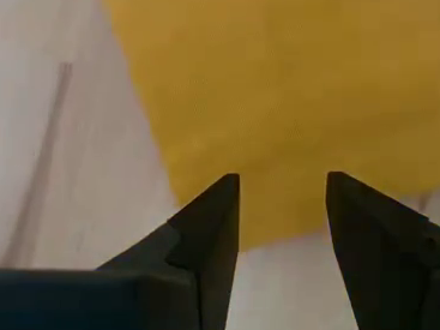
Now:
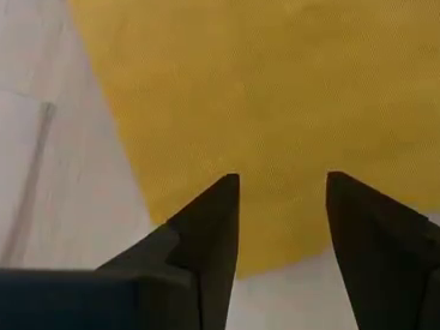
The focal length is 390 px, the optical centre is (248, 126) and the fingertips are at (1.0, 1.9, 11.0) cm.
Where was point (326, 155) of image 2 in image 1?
[349, 118]
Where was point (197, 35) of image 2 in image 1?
out of view
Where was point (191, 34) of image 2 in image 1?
out of view
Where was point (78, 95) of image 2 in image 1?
[96, 50]
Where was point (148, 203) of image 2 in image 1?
[167, 165]
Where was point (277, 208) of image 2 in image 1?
[295, 173]
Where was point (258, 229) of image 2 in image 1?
[274, 195]
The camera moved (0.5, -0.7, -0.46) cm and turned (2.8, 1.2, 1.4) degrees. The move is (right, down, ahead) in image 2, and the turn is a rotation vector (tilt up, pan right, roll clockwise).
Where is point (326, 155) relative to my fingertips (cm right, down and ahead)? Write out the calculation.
Match in image 1: (349, 118)
Lens distortion: small
Without the rotation = (349, 118) rotated by (-2.8, -1.2, -1.4) degrees = (340, 135)
Parallax in y = 135 - 155 = -20 px
Pixels from centre = 135 - 126 = 9 px
Depth = (focal length * move down - pixels from centre * move ahead) / parallax = (390 * (-0.7) - 9 * (-0.46)) / (-20) = (-273 - (-4.14)) / (-20) = -268.86 / (-20) = 13.4 cm
Right of the camera = (x - centre x) * depth / focal length = (326 - 248) * 13.4 / 390 = 2.7 cm
Down from the camera = (y - centre y) * depth / focal length = (155 - 126) * 13.4 / 390 = 1.0 cm
Offset = (right, down, depth) - fingertips = (2.7, 1.0, 13.4) - (1.0, 1.9, 11.0) = (1.7, -0.9, 2.4) cm
Would closing now pinch that exact spot? no
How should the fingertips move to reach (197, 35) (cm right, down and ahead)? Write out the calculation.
Match in image 1: out of view, so can't triangulate
Estimated depth ~ 14.1 cm
Right of the camera = (x - centre x) * depth / focal length = (197 - 248) * 14.1 / 390 = -1.8 cm
Down from the camera = (y - centre y) * depth / focal length = (35 - 126) * 14.1 / 390 = -3.3 cm
Offset = (right, down, depth) - fingertips = (-1.8, -3.3, 14.1) - (1.0, 1.9, 11.0) = (-2.8, -5.2, 3.1) cm
Would closing now pinch that exact spot? no
